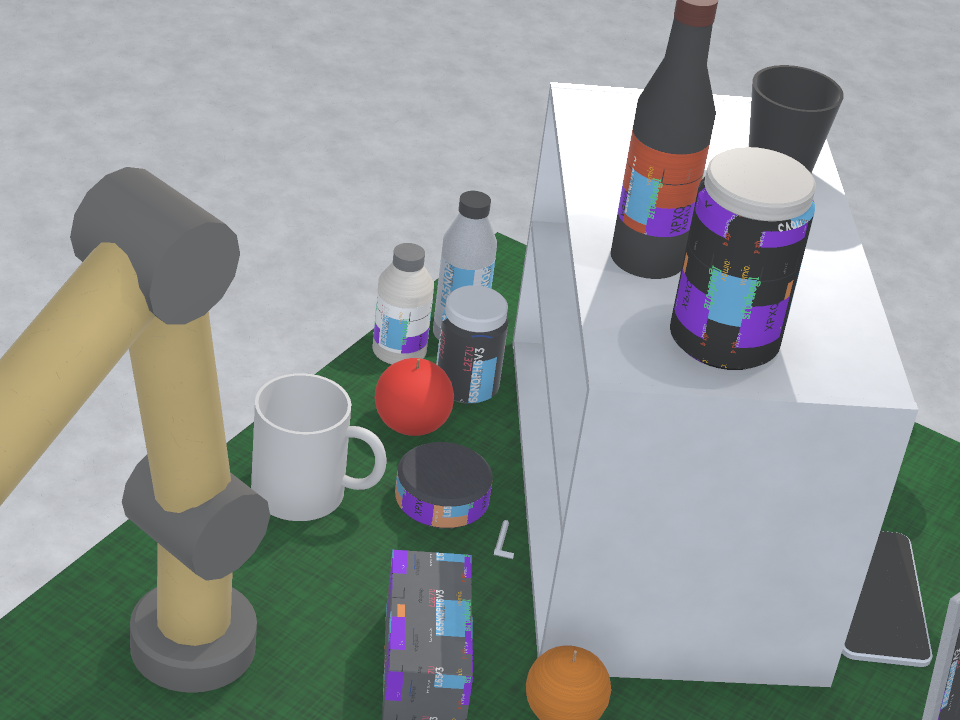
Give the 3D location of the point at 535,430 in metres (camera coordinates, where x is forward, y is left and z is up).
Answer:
(1.806, -0.052, -0.066)

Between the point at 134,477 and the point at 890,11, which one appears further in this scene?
the point at 890,11

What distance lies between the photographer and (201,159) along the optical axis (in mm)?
3854

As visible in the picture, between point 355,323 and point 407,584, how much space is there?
1964 mm

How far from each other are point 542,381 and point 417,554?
349 mm

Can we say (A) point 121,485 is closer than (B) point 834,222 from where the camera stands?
No

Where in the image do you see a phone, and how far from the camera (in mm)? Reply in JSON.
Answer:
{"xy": [890, 609], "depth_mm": 1666}

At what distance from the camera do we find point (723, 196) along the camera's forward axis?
134.9 centimetres

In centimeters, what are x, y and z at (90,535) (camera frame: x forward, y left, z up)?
(297.7, 60.3, -27.1)

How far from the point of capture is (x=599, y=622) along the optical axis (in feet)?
5.053

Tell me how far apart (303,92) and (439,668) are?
277.7 cm

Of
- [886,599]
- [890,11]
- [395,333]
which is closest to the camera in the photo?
[886,599]

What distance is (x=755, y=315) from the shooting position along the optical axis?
1.393 meters

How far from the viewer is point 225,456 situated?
4.642 ft

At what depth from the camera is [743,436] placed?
142.5cm

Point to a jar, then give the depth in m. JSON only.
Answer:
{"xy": [743, 258], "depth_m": 1.362}

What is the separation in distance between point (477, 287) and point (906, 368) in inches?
74.91

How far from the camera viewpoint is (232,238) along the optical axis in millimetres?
1268

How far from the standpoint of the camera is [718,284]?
138.2cm
